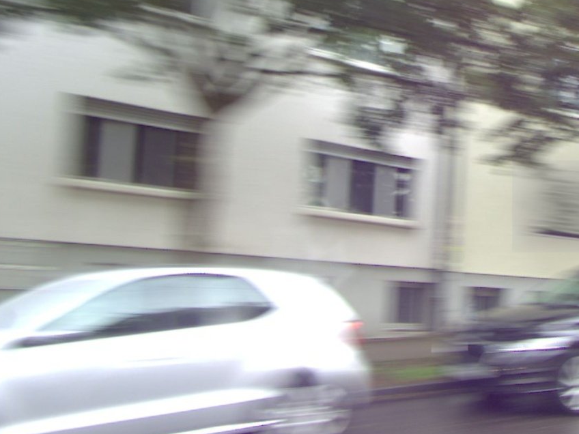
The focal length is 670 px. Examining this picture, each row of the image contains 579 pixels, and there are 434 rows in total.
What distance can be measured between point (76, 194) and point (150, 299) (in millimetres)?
5920

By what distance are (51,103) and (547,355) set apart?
8.31 m

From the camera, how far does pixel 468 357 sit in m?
6.51

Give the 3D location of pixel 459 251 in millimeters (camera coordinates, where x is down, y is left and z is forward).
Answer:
(700, -3606, 13923)

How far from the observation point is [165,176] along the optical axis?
11879 millimetres

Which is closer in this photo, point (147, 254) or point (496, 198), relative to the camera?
point (147, 254)

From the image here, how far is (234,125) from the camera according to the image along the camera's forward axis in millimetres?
12252

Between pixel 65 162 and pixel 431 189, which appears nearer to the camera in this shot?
pixel 65 162

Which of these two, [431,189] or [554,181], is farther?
[554,181]

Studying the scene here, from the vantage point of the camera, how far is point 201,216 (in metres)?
8.01

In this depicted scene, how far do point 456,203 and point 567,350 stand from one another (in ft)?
26.5

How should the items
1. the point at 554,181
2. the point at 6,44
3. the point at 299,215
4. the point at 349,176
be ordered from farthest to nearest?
1. the point at 554,181
2. the point at 349,176
3. the point at 299,215
4. the point at 6,44

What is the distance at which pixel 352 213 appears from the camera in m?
13.1

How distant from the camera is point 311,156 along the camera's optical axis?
1336 centimetres

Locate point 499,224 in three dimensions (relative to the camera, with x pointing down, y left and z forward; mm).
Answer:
(155, -4563, 14166)

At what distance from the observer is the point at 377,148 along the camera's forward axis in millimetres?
10896

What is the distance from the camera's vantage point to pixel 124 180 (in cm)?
1160

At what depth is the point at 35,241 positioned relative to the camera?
10.9 metres

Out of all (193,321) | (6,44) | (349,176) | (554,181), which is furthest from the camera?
(554,181)

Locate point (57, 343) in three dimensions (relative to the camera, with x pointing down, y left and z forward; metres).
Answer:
(0.79, 1.46, 4.68)

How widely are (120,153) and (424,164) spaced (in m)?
5.91

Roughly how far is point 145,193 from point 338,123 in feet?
12.6

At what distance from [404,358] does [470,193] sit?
5.56 metres
